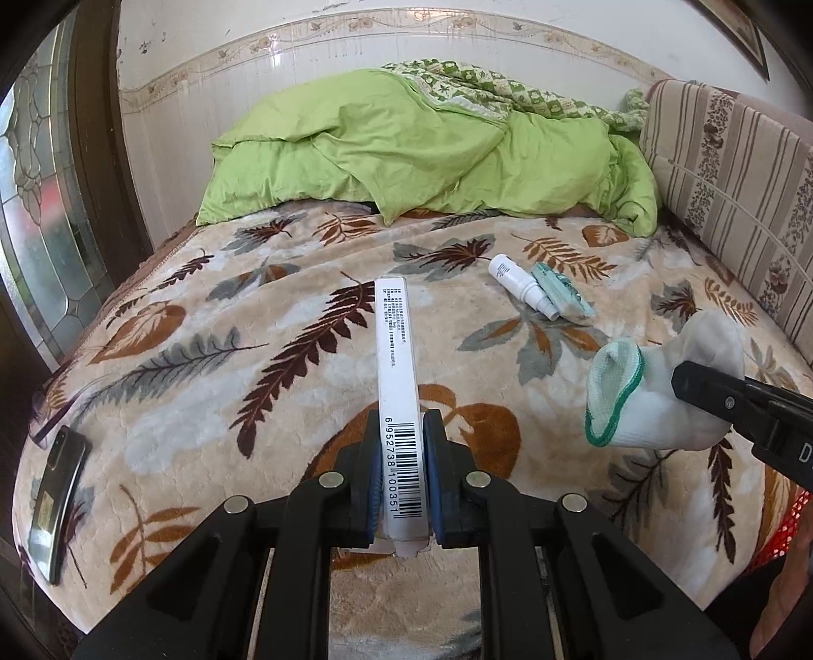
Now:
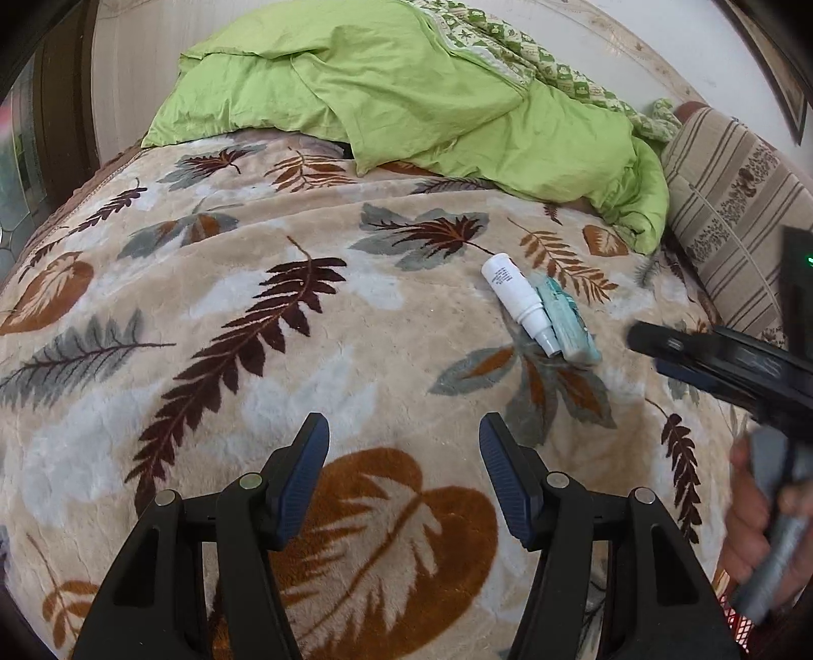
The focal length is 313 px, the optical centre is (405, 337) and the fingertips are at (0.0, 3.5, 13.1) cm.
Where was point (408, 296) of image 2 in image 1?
[435, 296]
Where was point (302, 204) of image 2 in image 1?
[347, 250]
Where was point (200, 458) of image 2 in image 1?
[293, 403]
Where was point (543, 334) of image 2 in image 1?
[541, 303]
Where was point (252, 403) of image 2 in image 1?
[330, 368]
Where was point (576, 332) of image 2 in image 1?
[565, 294]
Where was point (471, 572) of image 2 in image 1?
[501, 460]
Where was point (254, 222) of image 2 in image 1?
[314, 265]
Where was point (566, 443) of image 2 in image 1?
[573, 373]
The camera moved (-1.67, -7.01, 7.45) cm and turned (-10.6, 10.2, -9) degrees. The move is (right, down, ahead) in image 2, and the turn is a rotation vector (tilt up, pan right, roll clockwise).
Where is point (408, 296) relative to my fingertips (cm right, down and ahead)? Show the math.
In image 1: (435, 296)
Lens distortion: small
Corrected for the turn = (435, 296) rotated by (10.6, -10.2, 9) degrees = (390, 236)
Parallax in y = 236 − 296 = -60 px
Pixels from centre = 236 − 337 = -101 px
Depth = (focal length × move down − pixels from centre × move ahead) / parallax = (313 × (-7.01) − (-101) × 7.45) / (-60) = (-2194.13 − (-752.45)) / (-60) = -1441.68 / (-60) = 24.0 cm
Right of the camera = (x − centre x) × depth / focal length = (408 − 405) × 24.0 / 313 = 0.2 cm
Down from the camera = (y − centre y) × depth / focal length = (296 − 337) × 24.0 / 313 = -3.1 cm
From the fingertips = (right, down, depth) − fingertips = (0.2, -3.1, 24.0) − (0.0, 3.5, 13.1) = (0.2, -6.6, 10.9) cm
Is that point where the fingertips would close? no
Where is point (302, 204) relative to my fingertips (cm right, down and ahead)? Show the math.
In image 1: (347, 250)
Lens distortion: too large to triangulate
Estimated depth ≈ 29.4 cm
Right of the camera ≈ -10.7 cm
Down from the camera ≈ -13.9 cm
From the fingertips = (right, down, depth) − fingertips = (-10.7, -13.9, 29.4) − (0.0, 3.5, 13.1) = (-10.7, -17.4, 16.3) cm
Is that point where the fingertips would close? no
